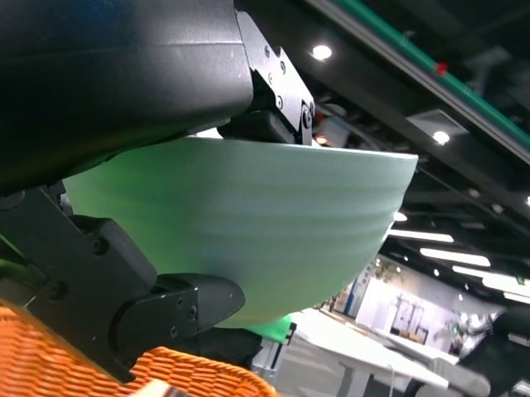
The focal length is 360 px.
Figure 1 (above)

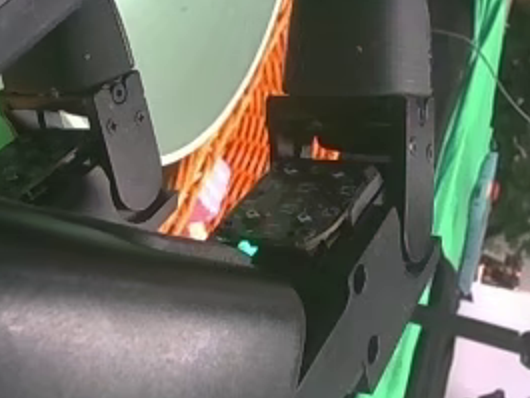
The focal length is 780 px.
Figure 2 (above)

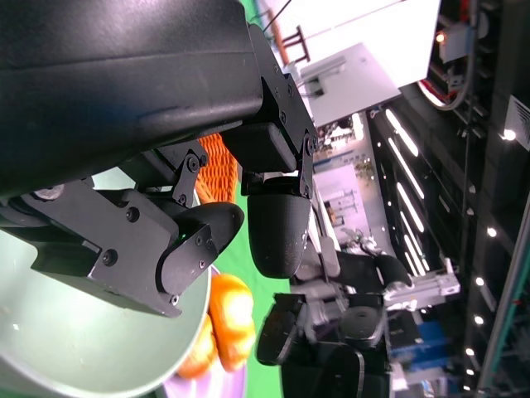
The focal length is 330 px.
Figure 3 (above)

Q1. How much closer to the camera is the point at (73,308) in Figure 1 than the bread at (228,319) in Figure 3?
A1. 0.28 meters

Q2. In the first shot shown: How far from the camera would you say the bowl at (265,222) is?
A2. about 0.10 meters

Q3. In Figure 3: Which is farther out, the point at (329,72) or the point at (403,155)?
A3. the point at (403,155)

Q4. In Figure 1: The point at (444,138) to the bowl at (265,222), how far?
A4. about 4.13 meters

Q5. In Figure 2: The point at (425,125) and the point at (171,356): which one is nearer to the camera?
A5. the point at (171,356)

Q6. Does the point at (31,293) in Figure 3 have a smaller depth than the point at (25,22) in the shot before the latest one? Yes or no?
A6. no

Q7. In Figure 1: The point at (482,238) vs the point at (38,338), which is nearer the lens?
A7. the point at (38,338)

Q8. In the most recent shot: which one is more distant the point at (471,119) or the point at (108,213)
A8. the point at (471,119)

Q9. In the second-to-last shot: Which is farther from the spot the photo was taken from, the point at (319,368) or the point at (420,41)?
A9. the point at (420,41)

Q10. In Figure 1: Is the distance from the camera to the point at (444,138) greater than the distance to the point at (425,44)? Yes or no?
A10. yes

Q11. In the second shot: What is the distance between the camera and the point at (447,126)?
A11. about 1.07 meters

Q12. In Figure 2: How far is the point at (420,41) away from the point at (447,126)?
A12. about 0.95 meters

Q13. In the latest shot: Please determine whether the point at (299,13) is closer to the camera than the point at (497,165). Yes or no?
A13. yes

